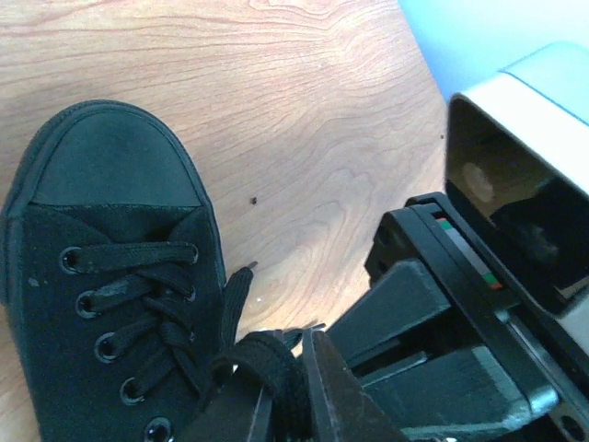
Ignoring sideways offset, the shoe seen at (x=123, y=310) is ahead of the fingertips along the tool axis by 1.2 in.
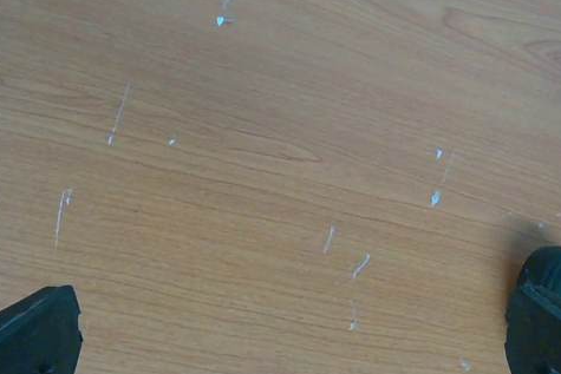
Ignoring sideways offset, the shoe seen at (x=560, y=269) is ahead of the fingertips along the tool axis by 7.3 in.
